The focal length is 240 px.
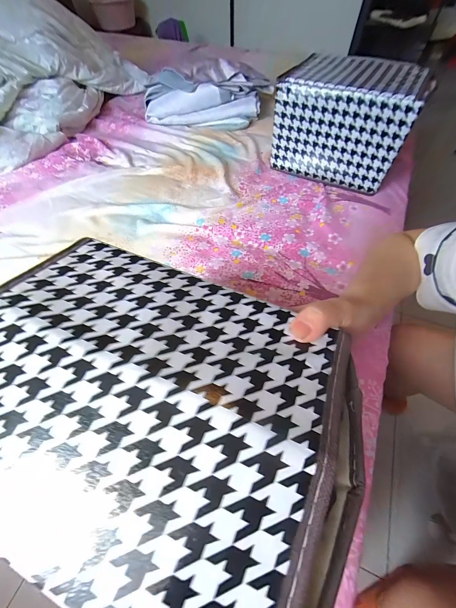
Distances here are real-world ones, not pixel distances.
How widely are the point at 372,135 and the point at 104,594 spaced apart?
674mm

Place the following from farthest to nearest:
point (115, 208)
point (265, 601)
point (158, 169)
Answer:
point (158, 169)
point (115, 208)
point (265, 601)

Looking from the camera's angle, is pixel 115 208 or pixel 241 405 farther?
pixel 115 208

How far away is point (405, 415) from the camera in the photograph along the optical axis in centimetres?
77.4

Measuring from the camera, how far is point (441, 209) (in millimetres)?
1730

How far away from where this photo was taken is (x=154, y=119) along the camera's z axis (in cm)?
75.2

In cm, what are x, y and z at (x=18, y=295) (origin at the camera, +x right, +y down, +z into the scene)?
(-15.3, -0.6, 17.8)

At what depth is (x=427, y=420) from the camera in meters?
0.735

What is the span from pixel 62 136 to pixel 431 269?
903 millimetres

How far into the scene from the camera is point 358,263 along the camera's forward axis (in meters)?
0.420

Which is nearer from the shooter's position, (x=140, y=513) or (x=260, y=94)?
(x=140, y=513)

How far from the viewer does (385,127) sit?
458 millimetres

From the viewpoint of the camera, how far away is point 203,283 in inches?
8.06

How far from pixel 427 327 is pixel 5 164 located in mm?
1054

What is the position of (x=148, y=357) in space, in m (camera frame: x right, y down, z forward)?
(-0.049, 0.033, 0.152)

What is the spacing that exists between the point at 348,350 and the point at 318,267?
28.1 cm

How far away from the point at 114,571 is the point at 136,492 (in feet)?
0.098

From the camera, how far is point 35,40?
0.737m

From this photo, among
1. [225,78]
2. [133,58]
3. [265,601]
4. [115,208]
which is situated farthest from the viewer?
[133,58]

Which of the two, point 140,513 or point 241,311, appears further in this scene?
point 241,311

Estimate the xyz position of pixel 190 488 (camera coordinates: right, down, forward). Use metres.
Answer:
(-0.018, 0.091, 0.120)

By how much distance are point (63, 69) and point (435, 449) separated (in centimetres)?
157.9

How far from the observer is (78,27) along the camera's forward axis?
2.822 feet
